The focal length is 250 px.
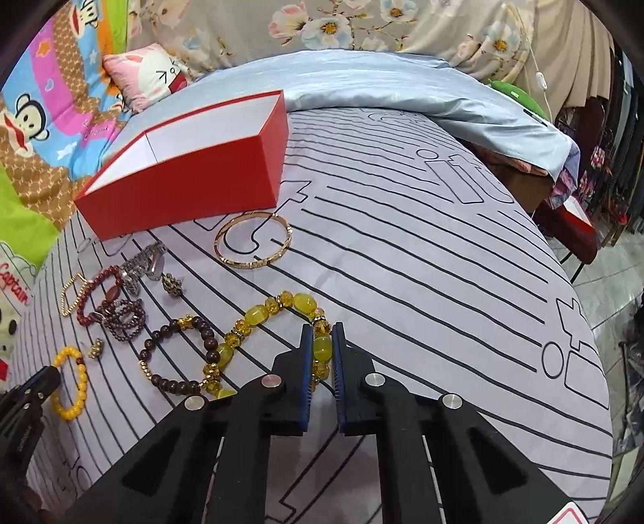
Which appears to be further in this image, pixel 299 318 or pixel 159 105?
pixel 159 105

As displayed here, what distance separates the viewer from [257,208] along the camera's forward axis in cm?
20.2

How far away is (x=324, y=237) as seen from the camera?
0.588 ft

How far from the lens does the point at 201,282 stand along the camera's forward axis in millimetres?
164

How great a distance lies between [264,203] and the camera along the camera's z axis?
0.655 feet

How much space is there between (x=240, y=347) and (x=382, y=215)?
13.9 centimetres

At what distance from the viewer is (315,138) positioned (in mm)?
285

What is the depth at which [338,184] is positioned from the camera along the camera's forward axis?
218 mm

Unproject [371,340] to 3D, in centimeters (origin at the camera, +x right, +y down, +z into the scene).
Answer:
(2.6, 3.8, 13.1)

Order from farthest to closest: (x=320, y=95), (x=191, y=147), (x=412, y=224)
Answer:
(x=320, y=95), (x=191, y=147), (x=412, y=224)

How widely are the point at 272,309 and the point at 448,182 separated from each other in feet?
0.652

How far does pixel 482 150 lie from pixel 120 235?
24.74 inches

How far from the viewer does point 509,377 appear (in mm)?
106

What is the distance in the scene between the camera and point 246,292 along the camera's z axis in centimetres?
15.7

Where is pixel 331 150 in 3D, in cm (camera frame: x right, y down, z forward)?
(0.9, -13.7, 26.1)

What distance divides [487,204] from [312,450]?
0.235 m

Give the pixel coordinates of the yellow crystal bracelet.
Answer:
(258, 317)

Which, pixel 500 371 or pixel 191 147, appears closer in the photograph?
pixel 500 371
